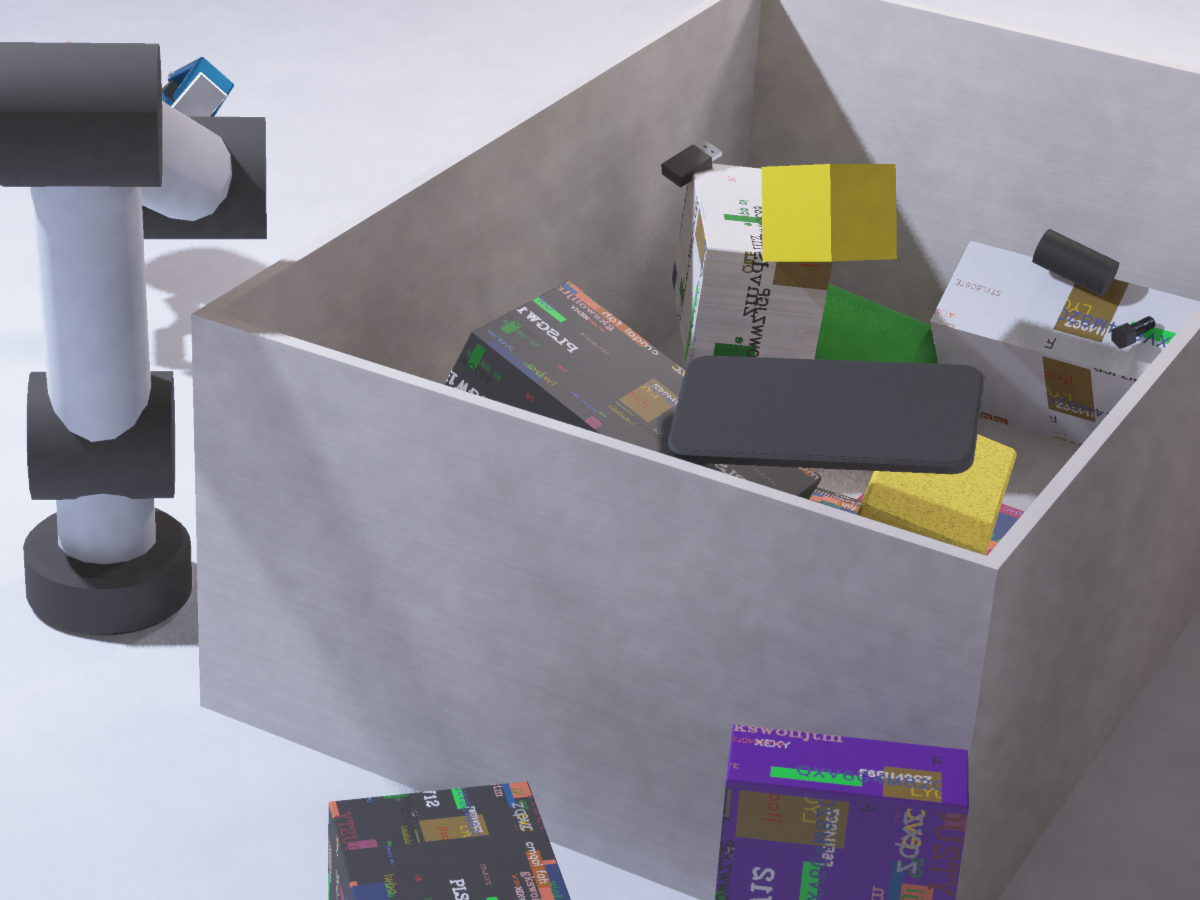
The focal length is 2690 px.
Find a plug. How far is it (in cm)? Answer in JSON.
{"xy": [689, 163], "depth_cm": 157.8}
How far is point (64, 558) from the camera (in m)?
1.40
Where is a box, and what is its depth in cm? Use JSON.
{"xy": [737, 276], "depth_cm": 149.3}
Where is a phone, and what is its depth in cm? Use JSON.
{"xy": [828, 414], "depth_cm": 129.8}
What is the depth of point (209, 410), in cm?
126.6
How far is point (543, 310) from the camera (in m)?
1.35
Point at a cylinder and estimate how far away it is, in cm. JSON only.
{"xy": [1075, 262], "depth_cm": 156.8}
